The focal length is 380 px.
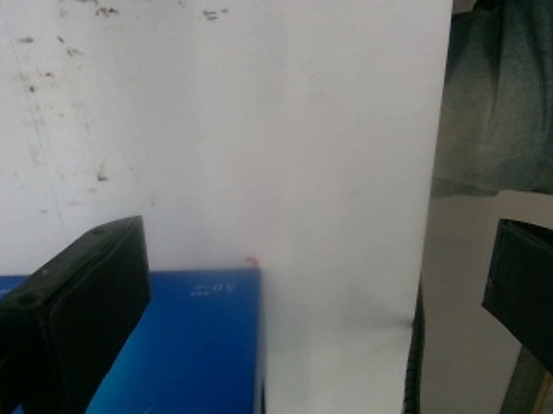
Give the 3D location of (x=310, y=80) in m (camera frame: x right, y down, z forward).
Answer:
(0.024, -0.090, 0.266)

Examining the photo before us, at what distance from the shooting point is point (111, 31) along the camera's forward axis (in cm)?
25.2

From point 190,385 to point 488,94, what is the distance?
38.2 cm

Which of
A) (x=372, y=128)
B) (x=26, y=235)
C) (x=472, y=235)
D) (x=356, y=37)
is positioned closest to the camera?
(x=356, y=37)

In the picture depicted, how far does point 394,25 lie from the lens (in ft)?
0.83

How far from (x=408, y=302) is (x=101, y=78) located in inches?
12.19

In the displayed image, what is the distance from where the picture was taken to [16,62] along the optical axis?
0.26 m

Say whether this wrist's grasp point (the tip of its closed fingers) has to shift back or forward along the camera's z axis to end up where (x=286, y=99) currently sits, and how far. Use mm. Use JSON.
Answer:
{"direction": "forward", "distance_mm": 157}

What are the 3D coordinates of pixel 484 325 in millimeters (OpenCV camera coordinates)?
(660, 375, 1177)

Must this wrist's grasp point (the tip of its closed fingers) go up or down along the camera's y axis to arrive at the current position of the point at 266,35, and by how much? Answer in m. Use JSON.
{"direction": "up", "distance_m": 0.125}

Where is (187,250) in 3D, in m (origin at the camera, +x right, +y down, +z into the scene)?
(-0.074, 0.037, 0.314)

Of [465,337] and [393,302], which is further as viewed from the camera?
[465,337]

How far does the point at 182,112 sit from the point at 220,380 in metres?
0.18

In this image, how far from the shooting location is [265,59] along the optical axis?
0.26 metres

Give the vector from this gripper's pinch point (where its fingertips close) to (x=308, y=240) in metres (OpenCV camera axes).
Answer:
(0.016, 0.020, 0.199)

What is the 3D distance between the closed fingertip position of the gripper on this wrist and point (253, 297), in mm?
179

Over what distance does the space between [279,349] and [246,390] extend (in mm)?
158

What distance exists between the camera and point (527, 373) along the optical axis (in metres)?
1.25

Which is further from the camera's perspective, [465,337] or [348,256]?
[465,337]

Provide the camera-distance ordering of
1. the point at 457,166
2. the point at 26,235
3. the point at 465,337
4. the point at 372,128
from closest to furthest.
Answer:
the point at 372,128, the point at 26,235, the point at 457,166, the point at 465,337

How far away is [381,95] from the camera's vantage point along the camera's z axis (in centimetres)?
27.1

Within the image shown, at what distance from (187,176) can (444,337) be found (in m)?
1.17

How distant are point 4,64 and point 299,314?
0.980 feet

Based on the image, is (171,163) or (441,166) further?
(441,166)

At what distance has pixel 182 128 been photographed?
277 millimetres

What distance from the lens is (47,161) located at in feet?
0.93

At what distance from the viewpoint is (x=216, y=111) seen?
273 millimetres
